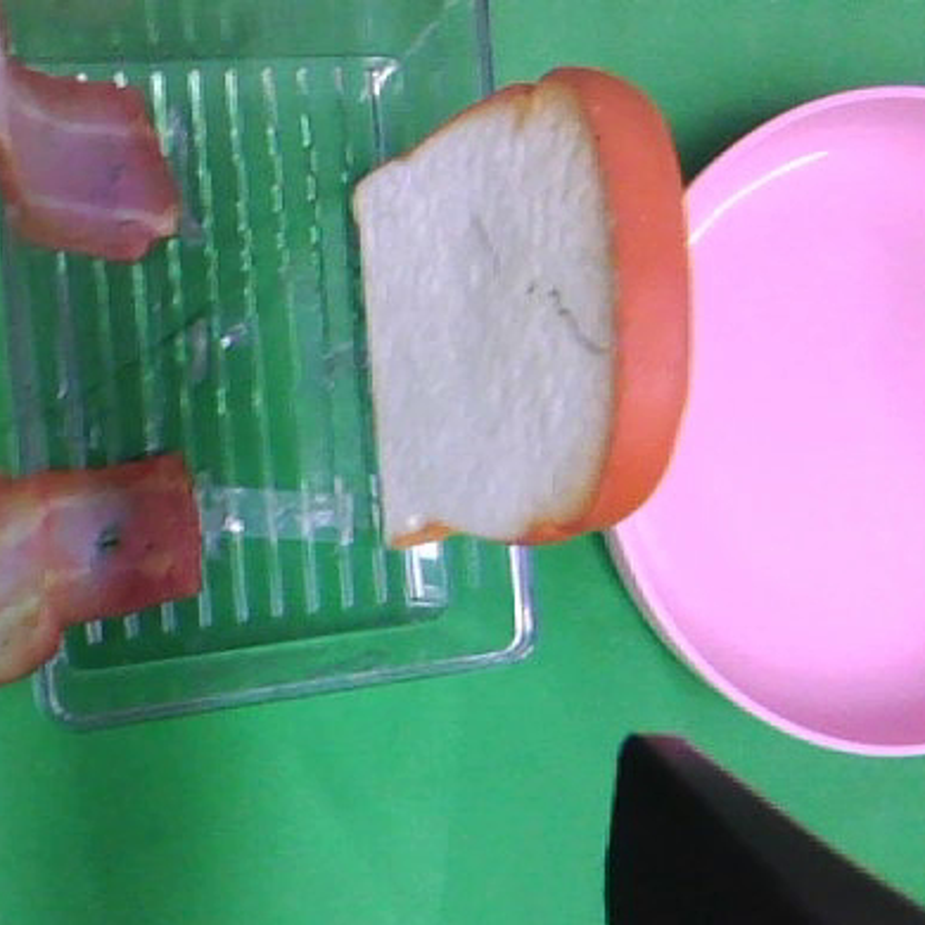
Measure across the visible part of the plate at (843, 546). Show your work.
Real size ≈ 19.9 cm
Edge pixels: (832, 96), (832, 745)
Size in the image = 745 - 96 = 649 px
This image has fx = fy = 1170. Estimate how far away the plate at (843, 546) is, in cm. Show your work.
Distance = focal length × real size / size in the image = 1170 × 19.9 / 649 = 35.9 cm
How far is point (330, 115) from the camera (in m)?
0.355
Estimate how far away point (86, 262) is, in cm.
33.8
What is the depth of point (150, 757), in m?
0.345
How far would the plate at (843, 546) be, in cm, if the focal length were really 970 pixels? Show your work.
Distance = focal length × real size / size in the image = 970 × 19.9 / 649 = 29.7 cm
